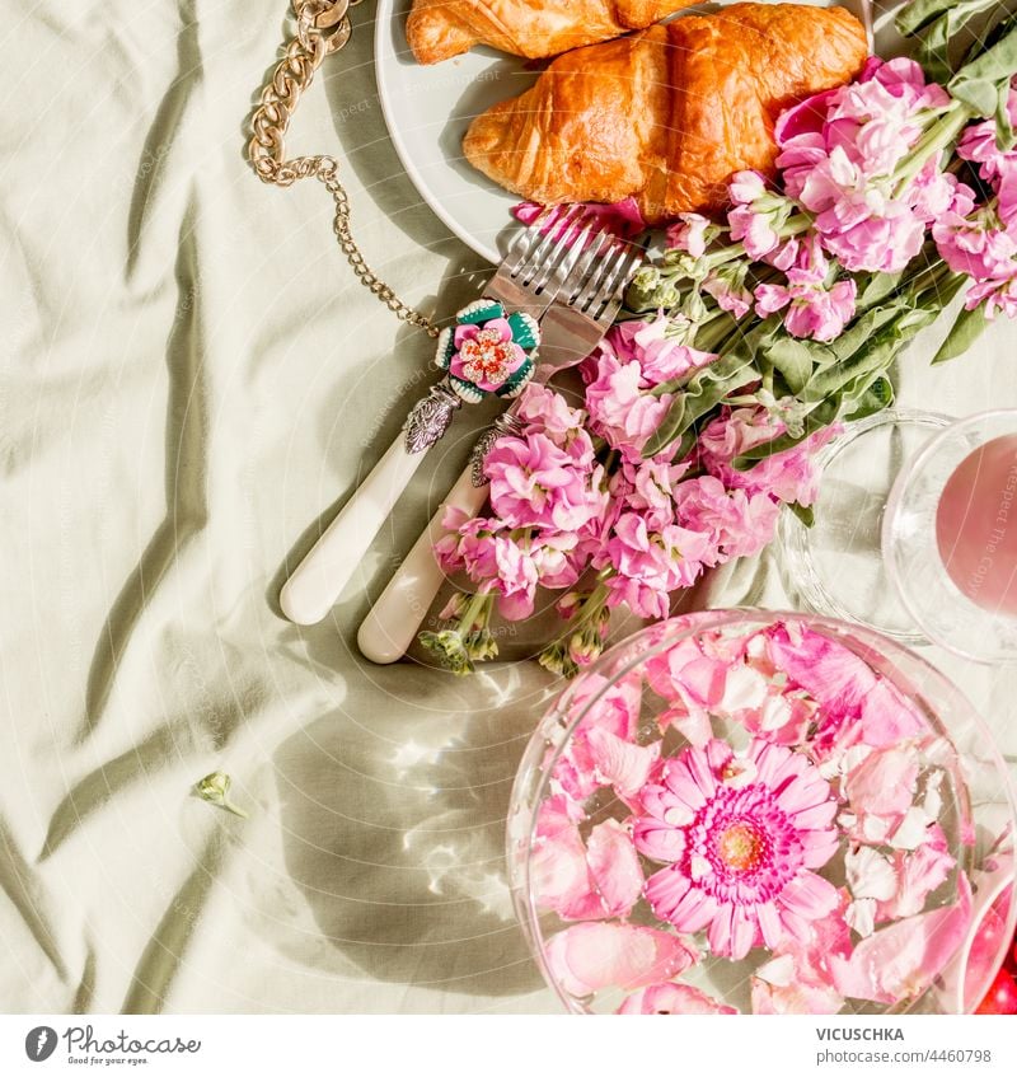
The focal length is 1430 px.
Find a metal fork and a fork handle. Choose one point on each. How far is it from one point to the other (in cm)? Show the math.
Metal fork: at (468, 491), depth ≈ 59.5 cm
Fork handle: at (413, 581), depth ≈ 60.0 cm
Gap across the image ≈ 4.4 cm
Depth gap = 60.0 - 59.5 = 0.5 cm
Total distance = sqrt(gap across the image^2 + depth gap^2) = sqrt(4.4^2 + 0.5^2) = 4.4 cm
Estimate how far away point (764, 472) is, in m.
0.565
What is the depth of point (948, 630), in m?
0.612
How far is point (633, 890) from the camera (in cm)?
56.7
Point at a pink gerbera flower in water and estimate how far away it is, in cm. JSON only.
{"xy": [740, 844], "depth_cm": 56.2}
